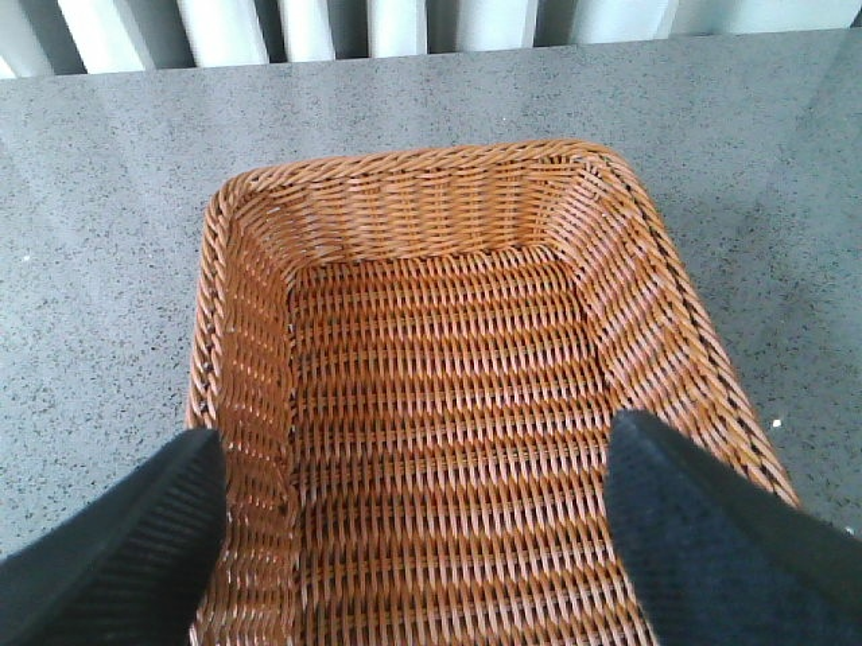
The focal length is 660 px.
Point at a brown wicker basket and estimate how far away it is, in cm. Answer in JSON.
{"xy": [244, 217], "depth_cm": 37.4}
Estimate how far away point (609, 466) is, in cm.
10.8
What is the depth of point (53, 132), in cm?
50.1
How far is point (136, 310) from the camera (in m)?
0.401
